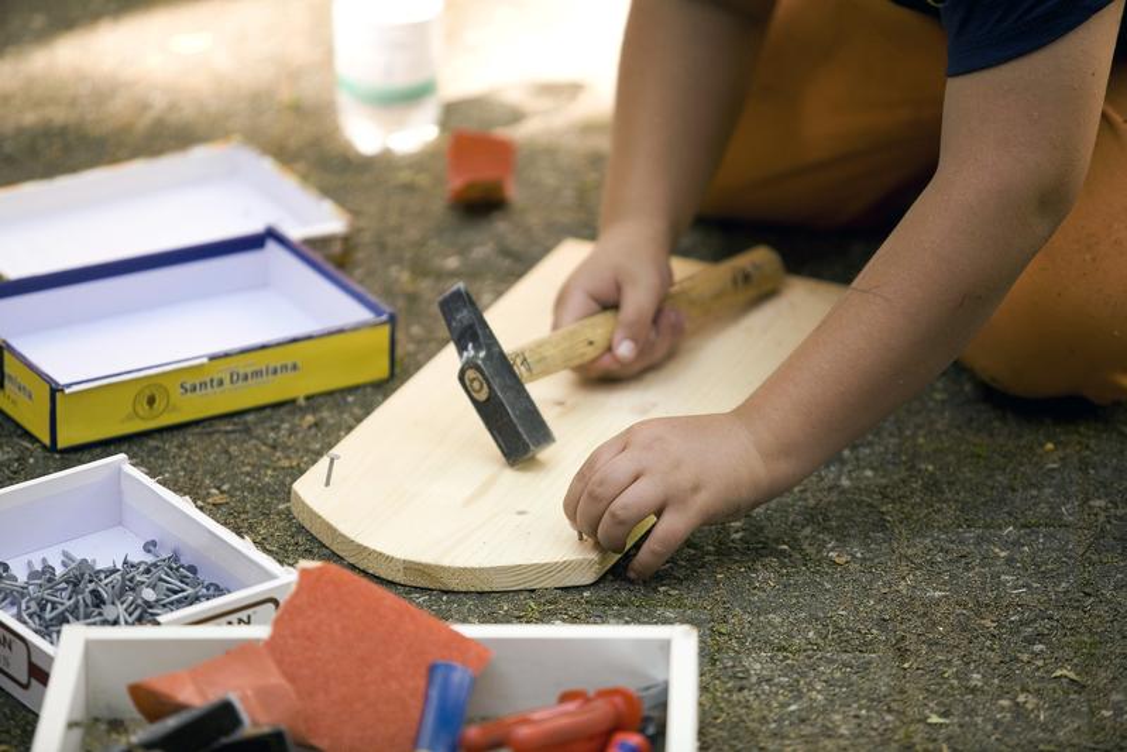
1. How do the orange sandpaper located at x=222, y=682 and the point at x=698, y=445 compare, which is closer to the camera?
The orange sandpaper located at x=222, y=682
2. The blue handled tool located at x=445, y=707 from the orange sandpaper located at x=222, y=682, distance? [cm]
9.5 centimeters
3. What is the distance between the camera and the point at x=161, y=74? [cm]
172.9 centimeters
